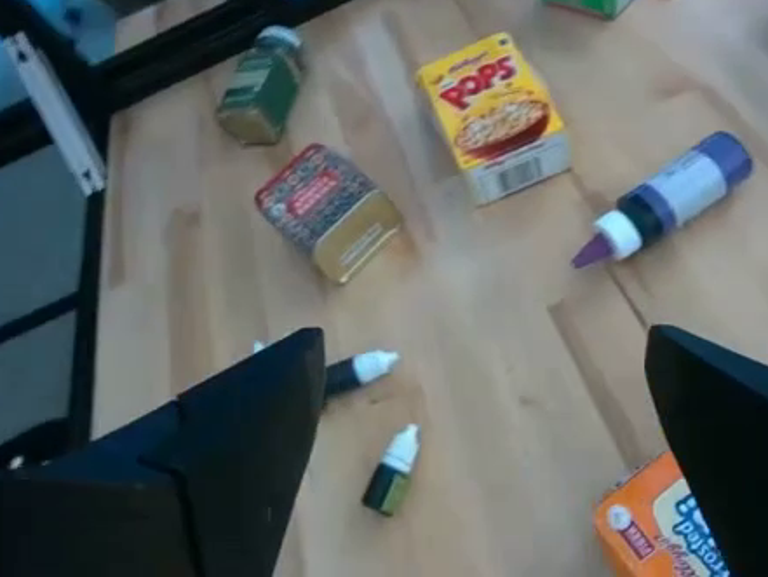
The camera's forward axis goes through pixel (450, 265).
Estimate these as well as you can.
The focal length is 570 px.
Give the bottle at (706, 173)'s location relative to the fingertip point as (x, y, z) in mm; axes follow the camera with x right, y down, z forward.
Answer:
138, -69, 215
